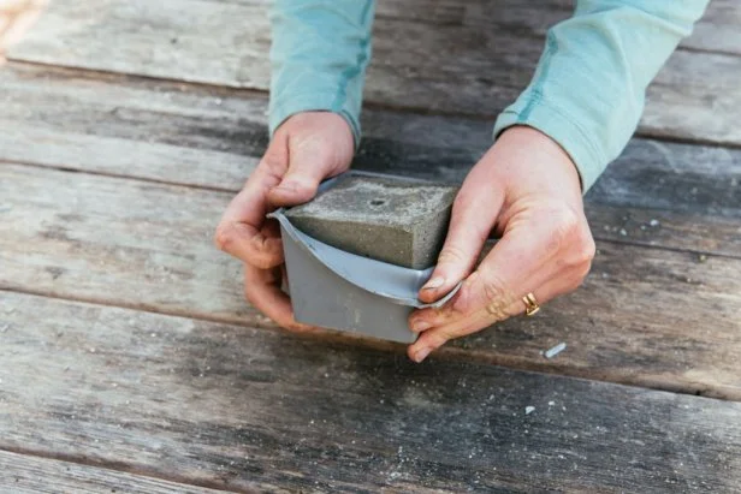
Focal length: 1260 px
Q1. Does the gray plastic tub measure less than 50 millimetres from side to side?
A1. no

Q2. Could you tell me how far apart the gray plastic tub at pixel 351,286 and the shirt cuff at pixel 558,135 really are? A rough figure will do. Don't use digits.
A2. one hundred fifty-four millimetres

